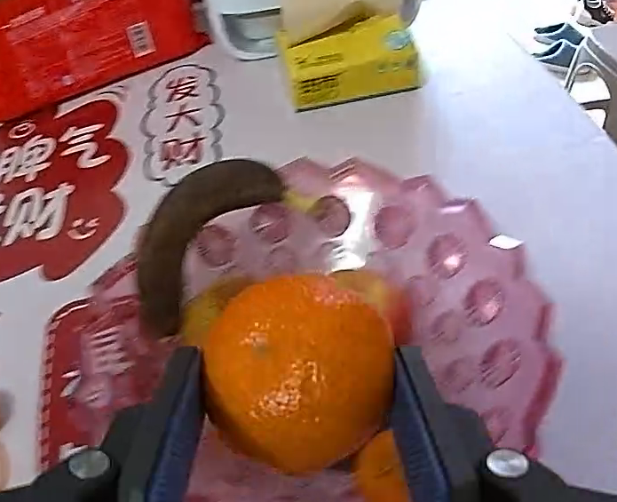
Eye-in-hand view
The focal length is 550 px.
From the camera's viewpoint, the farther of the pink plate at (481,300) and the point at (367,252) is the point at (367,252).
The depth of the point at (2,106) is fifty-seven centimetres.
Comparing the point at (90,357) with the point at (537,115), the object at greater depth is the point at (537,115).
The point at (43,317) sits forty centimetres from the camera.
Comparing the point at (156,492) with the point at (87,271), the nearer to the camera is the point at (156,492).
